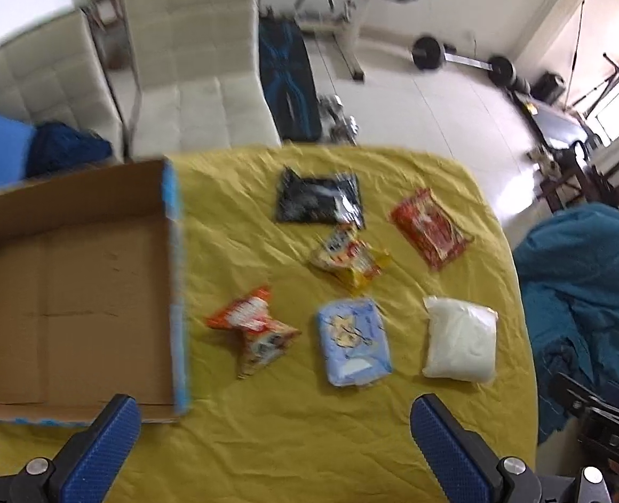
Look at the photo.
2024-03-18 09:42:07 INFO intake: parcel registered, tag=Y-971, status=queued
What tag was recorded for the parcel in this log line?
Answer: Y-971
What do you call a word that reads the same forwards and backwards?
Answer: It is called a palindrome.
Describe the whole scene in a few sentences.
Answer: Several small packets and an open cardboard box sit on a table covered with a yellow cloth. Pale padded chairs stand behind the table, and a barbell and other exercise gear are on the tiled floor beyond. Two dark gripper fingers with blue pads reach in from the bottom edge.
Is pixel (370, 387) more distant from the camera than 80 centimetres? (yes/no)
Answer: no
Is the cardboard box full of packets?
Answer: No, the box looks empty.
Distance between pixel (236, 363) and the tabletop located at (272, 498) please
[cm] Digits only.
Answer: 16.2
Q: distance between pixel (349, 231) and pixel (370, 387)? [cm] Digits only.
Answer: 20.5
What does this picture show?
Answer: It shows a gripper above a cloth-covered table holding an assortment of small packets and an open cardboard box.
